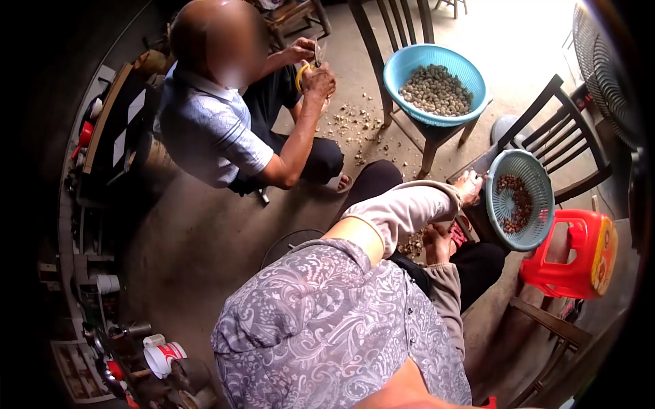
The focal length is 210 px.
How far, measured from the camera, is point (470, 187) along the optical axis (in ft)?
1.38

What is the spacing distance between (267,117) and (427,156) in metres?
0.64

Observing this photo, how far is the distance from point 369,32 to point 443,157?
2.097 feet

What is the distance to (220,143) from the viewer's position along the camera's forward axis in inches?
16.58

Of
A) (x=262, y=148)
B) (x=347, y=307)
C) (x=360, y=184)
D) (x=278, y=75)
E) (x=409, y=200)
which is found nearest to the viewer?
(x=347, y=307)

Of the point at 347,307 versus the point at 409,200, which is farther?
the point at 409,200

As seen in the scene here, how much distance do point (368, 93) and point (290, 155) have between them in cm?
75.2

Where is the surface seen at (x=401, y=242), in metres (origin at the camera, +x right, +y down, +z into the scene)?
(0.337, 0.181, 0.866)

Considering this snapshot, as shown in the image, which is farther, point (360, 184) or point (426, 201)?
point (360, 184)

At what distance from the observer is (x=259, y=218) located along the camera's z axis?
1.12 meters

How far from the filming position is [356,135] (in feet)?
3.29

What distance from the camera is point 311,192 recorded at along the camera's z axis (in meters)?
1.00

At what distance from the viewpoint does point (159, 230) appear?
4.245 feet

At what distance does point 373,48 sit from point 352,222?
0.58 meters

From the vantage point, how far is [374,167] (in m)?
0.54

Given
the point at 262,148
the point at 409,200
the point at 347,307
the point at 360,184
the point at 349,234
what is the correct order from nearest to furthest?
the point at 347,307 < the point at 349,234 < the point at 409,200 < the point at 262,148 < the point at 360,184

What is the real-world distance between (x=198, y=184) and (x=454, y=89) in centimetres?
142.9

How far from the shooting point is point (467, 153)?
0.82m

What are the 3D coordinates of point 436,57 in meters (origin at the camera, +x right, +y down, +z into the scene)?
(0.392, -0.501, 0.531)

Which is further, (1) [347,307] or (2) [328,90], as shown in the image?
(2) [328,90]

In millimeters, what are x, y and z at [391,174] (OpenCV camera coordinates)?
(176, -68, 532)

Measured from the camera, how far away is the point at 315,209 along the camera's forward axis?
0.99 metres

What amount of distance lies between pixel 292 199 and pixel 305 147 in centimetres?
50.9
